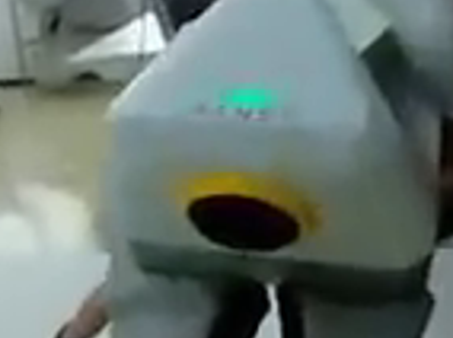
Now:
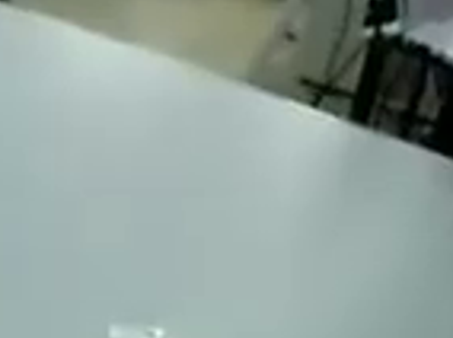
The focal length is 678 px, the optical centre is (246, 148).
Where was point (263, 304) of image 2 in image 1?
out of view
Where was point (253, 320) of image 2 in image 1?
out of view
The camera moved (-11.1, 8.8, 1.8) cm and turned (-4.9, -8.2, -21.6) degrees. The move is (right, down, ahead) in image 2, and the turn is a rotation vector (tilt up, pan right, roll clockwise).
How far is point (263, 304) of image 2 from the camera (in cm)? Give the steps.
In image 1: out of view, so can't triangulate
Depth: about 51.4 cm
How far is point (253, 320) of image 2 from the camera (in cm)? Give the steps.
In image 1: out of view, so can't triangulate
Depth: about 49.5 cm
